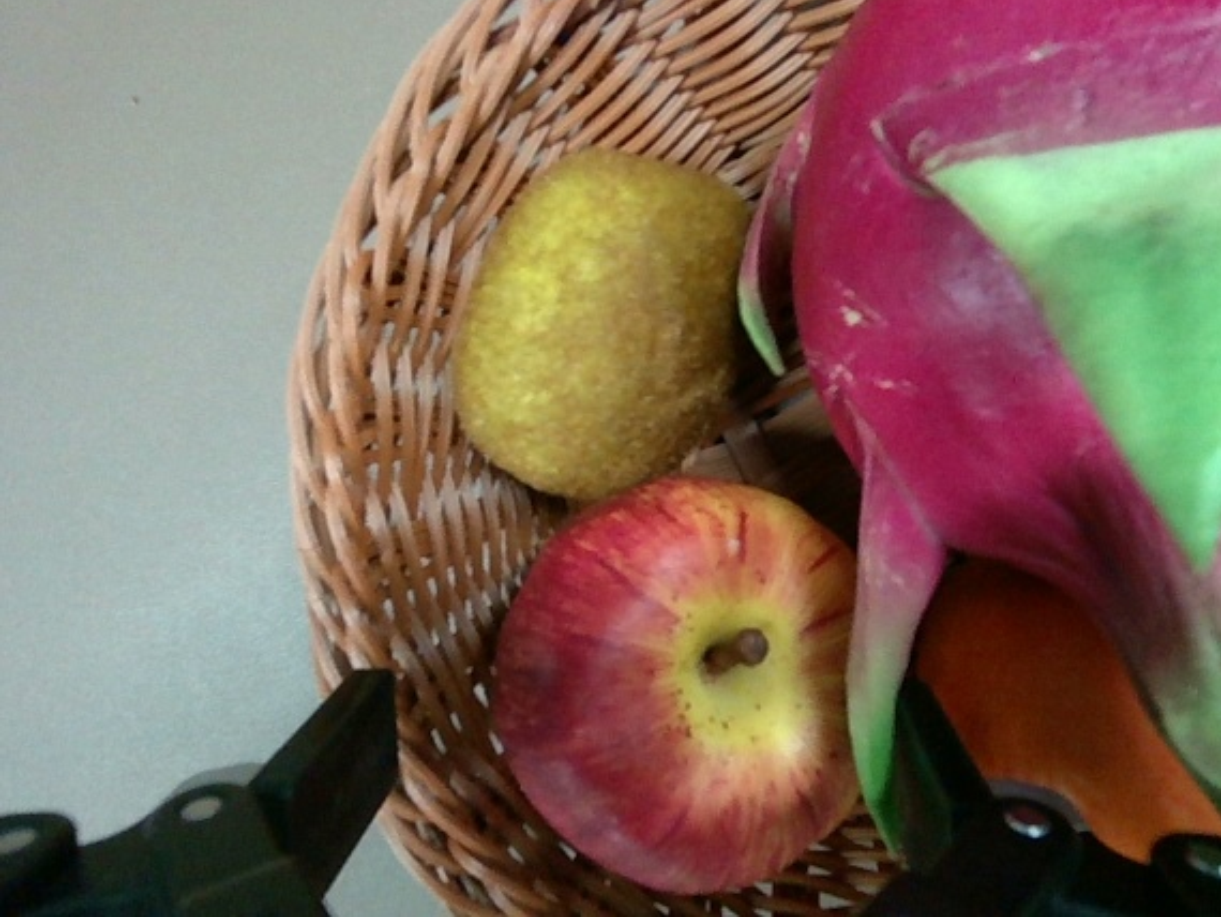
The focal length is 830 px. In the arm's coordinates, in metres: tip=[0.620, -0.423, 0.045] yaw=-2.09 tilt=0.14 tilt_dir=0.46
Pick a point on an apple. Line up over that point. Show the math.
Apple: pixel (669, 703)
Spot straight below the gripper: (639, 726)
Offset right in the picture ≈ 0.011 m
Offset up in the picture ≈ 0.015 m
Picture right, in the arm's axes = (cos(yaw), sin(yaw)) = (cos(-2.09), sin(-2.09)) = (-0.496, -0.868)
Picture up, in the arm's axes = (-sin(yaw), cos(yaw)) = (0.868, -0.496)
Move = offset right * picture right + offset up * picture up = 0.011 * (-0.496, -0.868) + 0.015 * (0.868, -0.496) = (0.008, -0.017) m
Target = tip + move = (0.620, -0.423) + (0.008, -0.017) = (0.628, -0.440) m
Length of the move = sqrt(0.008^2 + (-0.017)^2) = 0.019 m
Already lined up (within 0.02 m)? 0.019 < 0.02, so yes
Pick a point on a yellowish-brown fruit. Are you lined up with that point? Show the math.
Yellowish-brown fruit: pixel (596, 337)
Spot straight below the gripper: (639, 726)
Offset right in the picture ≈ -0.003 m
Offset up in the picture ≈ 0.076 m
Picture right, in the arm's axes = (cos(yaw), sin(yaw)) = (cos(-2.09), sin(-2.09)) = (-0.496, -0.868)
Picture up, in the arm's axes = (-sin(yaw), cos(yaw)) = (0.868, -0.496)
Move = offset right * picture right + offset up * picture up = -0.003 * (-0.496, -0.868) + 0.076 * (0.868, -0.496) = (0.067, -0.035) m
Target = tip + move = (0.620, -0.423) + (0.067, -0.035) = (0.687, -0.458) m
Length of the move = sqrt(0.067^2 + (-0.035)^2) = 0.076 m
Lined up (within 0.02 m)? 0.076 >= 0.02, so no
